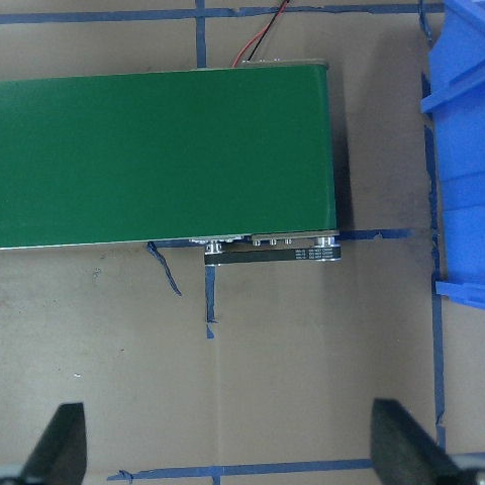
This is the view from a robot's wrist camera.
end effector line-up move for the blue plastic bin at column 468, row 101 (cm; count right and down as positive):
(23.8, -15.5)
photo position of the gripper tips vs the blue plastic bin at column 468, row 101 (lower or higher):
lower
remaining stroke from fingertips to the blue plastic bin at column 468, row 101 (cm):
28.3
